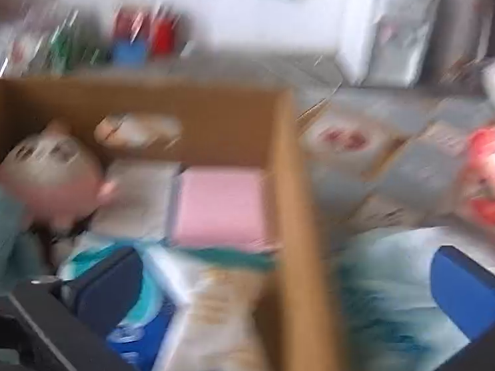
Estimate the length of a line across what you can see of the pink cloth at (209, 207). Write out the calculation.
True size: about 7.5 cm
Opposite edges: (177, 206), (265, 211)
Size in the image = sqrt((265 - 177)^2 + (211 - 206)^2) = 88 px
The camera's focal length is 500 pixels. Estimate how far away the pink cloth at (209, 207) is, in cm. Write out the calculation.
Distance from the camera = focal length * true size / size in the image = 500 * 7.5 / 88 = 42.6 cm
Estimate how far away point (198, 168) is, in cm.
47.0
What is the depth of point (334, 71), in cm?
186.3
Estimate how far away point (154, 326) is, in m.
0.275
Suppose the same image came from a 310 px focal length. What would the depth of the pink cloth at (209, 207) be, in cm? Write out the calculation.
Distance from the camera = focal length * true size / size in the image = 310 * 7.5 / 88 = 26.4 cm
